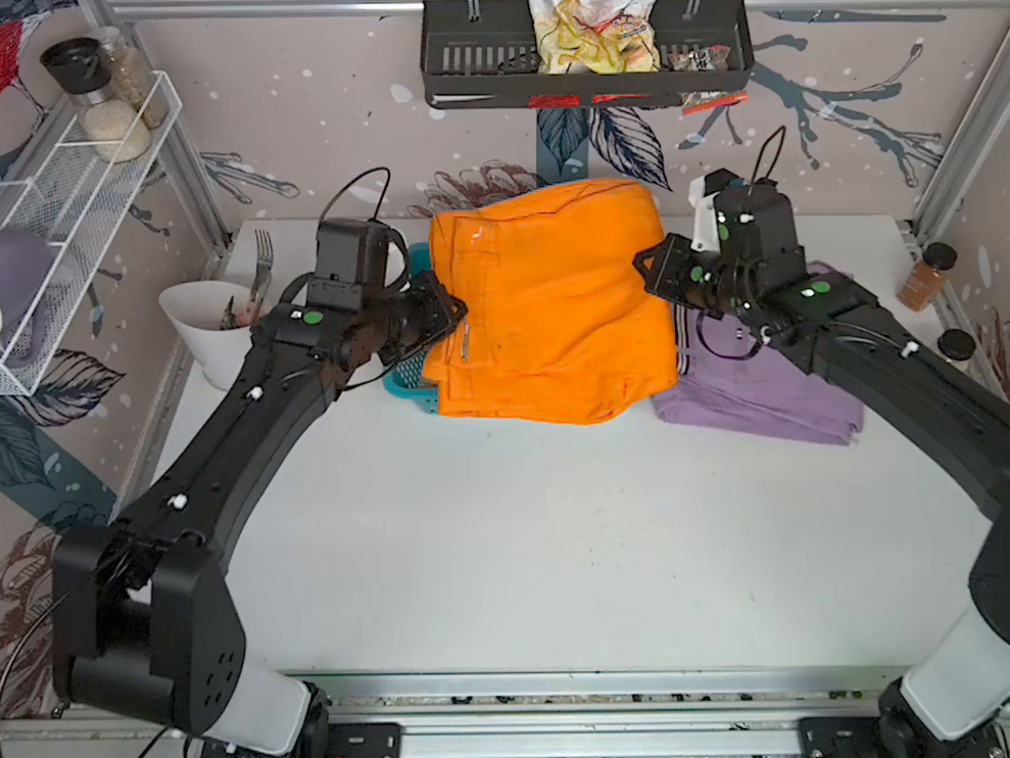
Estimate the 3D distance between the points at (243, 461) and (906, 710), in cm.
60.3
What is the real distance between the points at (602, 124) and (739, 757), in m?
0.842
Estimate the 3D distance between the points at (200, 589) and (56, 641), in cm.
10.2
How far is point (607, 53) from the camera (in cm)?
87.4
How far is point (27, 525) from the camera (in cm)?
83.8
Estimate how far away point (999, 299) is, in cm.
109.7
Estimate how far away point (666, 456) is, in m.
0.991
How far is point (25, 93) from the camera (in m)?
0.844
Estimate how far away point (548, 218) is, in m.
0.895
